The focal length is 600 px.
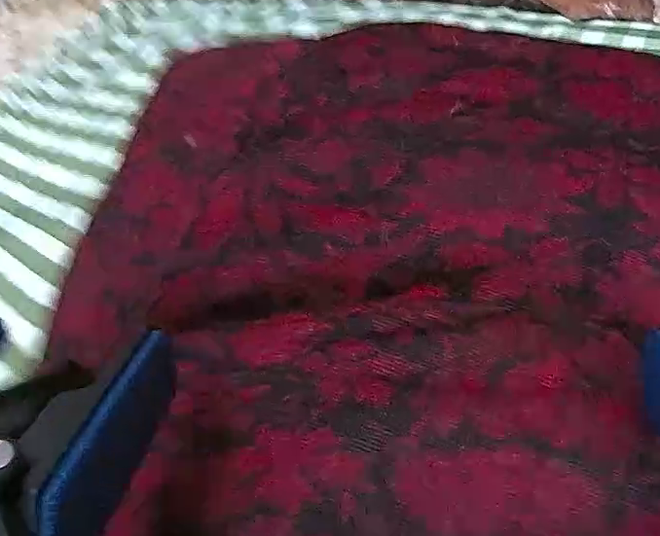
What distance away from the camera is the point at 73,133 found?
0.47 meters

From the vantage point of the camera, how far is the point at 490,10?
0.41 meters

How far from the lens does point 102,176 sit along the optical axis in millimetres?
410

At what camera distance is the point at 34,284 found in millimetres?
349

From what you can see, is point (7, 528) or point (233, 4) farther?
point (233, 4)

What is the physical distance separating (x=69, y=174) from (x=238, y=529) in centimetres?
38.5

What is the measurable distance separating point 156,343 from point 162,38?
19.73 inches

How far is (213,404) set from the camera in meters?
0.13

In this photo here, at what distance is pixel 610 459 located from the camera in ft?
0.33

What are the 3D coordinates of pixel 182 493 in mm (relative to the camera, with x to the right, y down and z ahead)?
(-33, 49, 122)

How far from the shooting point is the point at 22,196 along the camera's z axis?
1.433ft

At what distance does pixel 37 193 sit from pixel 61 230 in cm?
7.7

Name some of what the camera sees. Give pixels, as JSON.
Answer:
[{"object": "garment", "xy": [431, 259]}]

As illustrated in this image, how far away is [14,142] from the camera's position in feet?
1.65

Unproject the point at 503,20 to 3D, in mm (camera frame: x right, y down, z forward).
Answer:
(123, -176, 392)

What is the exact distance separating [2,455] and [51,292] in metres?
0.29
